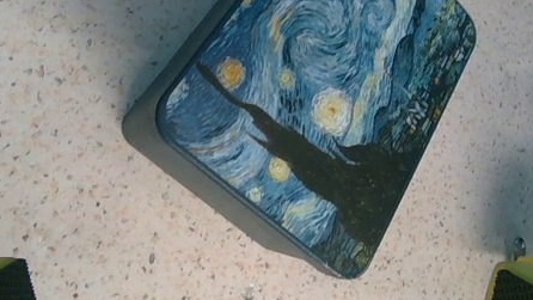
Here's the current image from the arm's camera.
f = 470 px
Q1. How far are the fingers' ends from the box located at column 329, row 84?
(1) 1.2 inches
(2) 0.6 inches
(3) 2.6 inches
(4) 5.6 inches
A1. 4

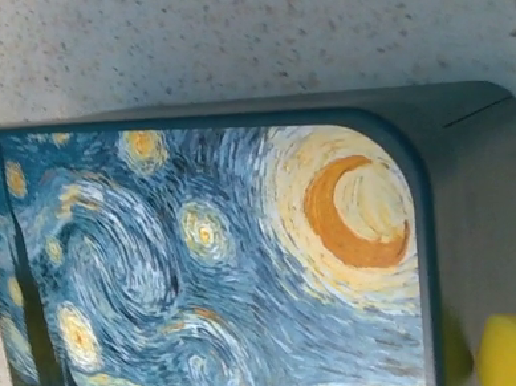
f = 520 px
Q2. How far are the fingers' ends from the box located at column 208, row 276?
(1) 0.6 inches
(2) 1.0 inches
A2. 2

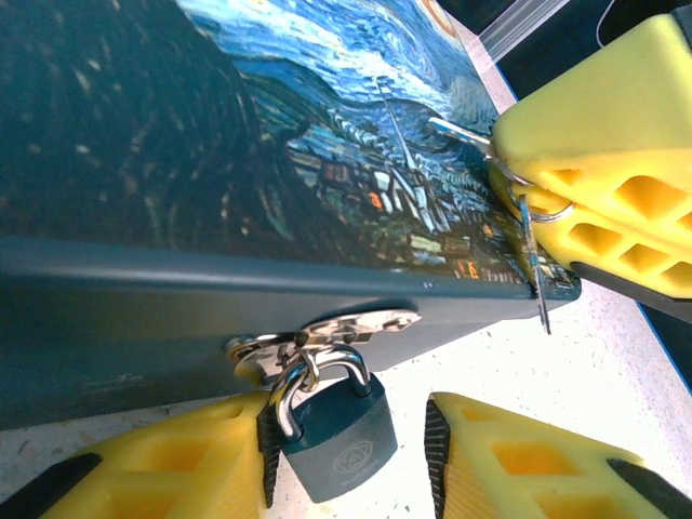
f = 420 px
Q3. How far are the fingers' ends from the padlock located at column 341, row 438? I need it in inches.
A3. 0.4 inches

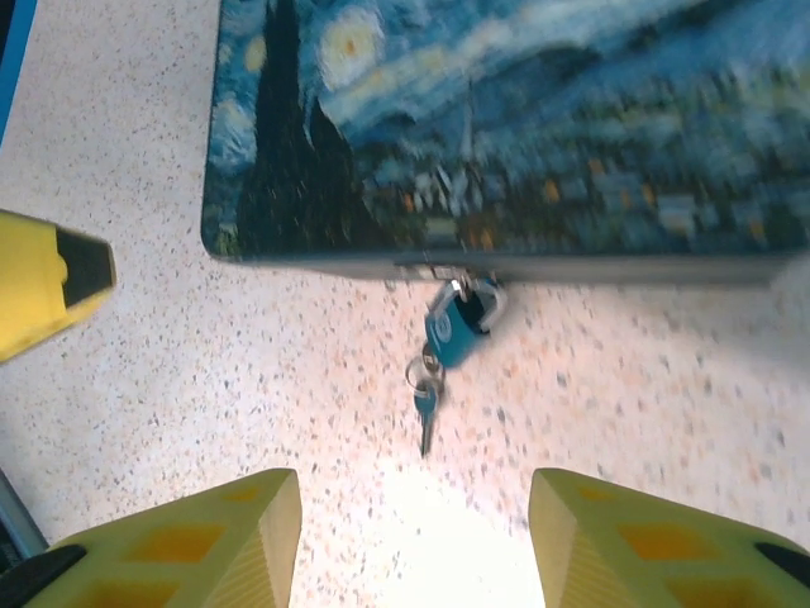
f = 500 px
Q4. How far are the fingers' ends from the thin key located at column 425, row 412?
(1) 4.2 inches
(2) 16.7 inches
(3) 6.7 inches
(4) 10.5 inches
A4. 1

